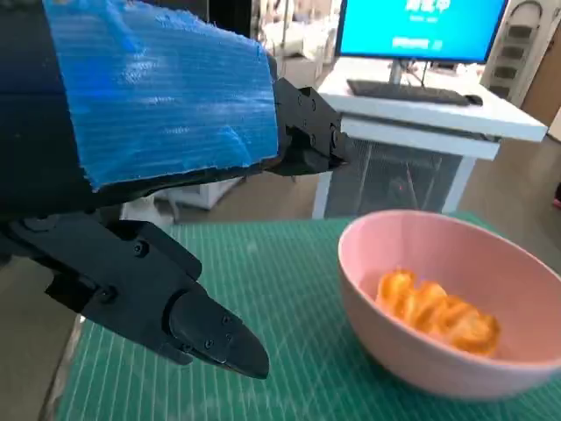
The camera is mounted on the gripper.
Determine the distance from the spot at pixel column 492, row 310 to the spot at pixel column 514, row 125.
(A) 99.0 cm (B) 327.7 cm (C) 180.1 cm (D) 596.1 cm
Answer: A
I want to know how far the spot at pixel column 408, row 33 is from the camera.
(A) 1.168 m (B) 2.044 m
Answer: A
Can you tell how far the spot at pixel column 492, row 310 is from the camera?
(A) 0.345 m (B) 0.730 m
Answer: A
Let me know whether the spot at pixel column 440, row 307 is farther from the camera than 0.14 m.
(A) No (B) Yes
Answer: B
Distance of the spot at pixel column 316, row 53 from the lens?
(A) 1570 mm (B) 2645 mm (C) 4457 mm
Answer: B
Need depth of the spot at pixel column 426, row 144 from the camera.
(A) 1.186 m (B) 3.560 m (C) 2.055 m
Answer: A
